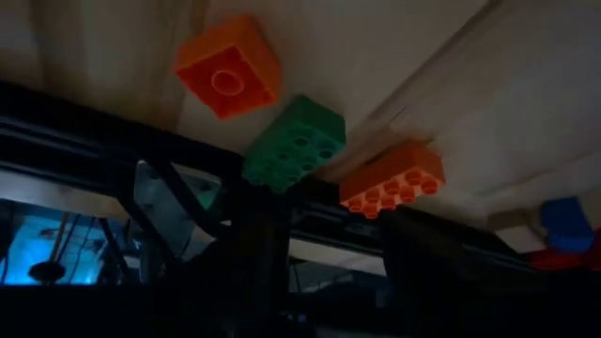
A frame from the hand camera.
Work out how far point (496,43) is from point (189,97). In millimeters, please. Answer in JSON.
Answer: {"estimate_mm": 148}
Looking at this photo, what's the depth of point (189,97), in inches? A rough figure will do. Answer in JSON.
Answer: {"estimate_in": 6}
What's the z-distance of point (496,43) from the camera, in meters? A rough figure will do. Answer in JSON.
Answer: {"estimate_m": 0.13}
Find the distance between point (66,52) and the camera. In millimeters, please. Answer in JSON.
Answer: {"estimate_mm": 141}
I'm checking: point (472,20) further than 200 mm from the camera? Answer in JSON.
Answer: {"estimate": false}
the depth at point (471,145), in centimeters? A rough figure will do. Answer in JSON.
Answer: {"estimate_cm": 19}
